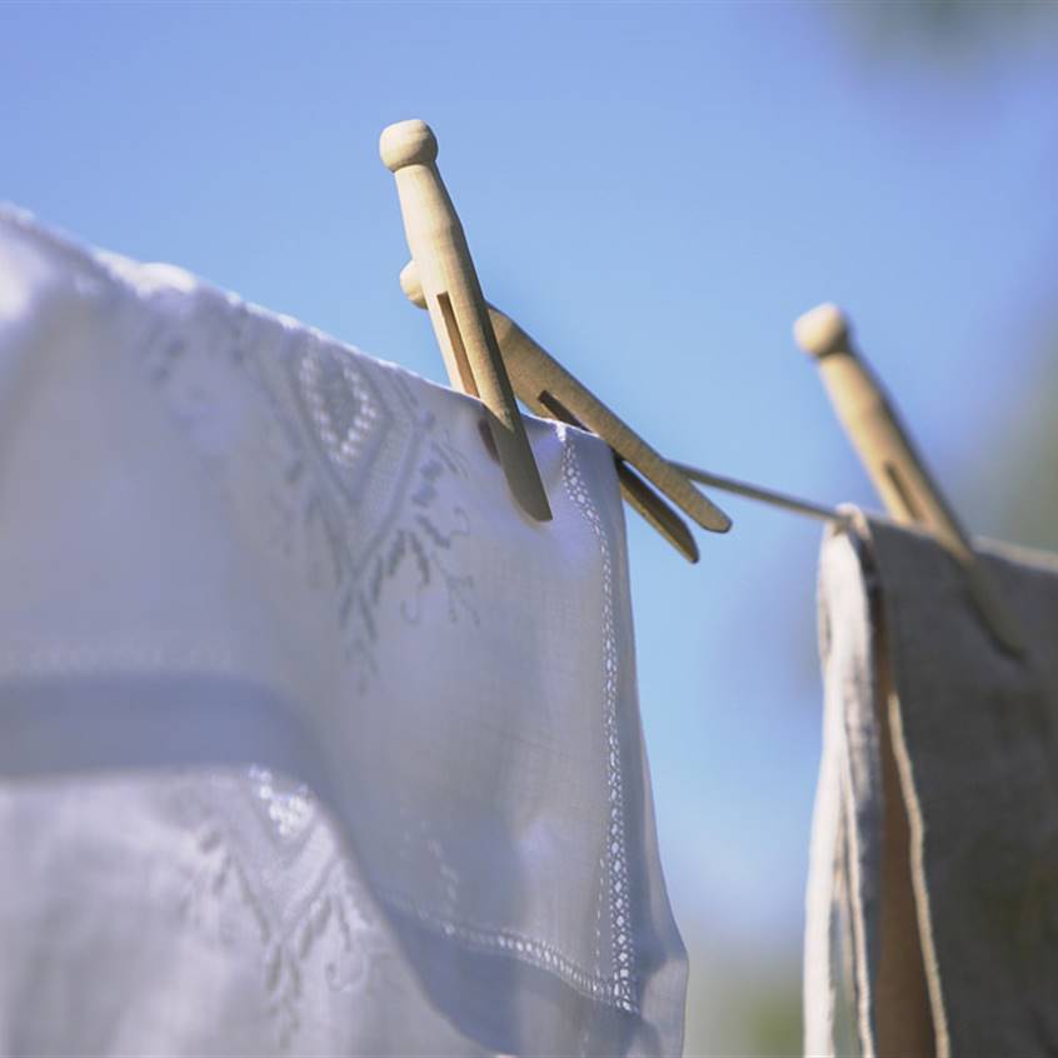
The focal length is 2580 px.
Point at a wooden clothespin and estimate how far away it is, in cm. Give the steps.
Position in the image: (458, 302)
Endpoints: (398, 125), (537, 519)
Size in the image = sqrt((537 - 398)^2 + (519 - 125)^2) = 418 px
Physical size ≈ 10.3 cm
Distance from the camera = focal length * physical size / size in the image = 2580 * 10.3 / 418 = 63.6 cm
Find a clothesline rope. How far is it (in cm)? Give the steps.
Position in the image: (762, 494)
Endpoints: (672, 464), (844, 519)
Size in the image = sqrt((844 - 672)^2 + (519 - 464)^2) = 181 px
Physical size ≈ 4.9 cm
Distance from the camera = focal length * physical size / size in the image = 2580 * 4.9 / 181 = 69.8 cm
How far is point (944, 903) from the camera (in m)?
0.697
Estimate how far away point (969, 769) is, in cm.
72.0
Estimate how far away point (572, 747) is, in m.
0.625
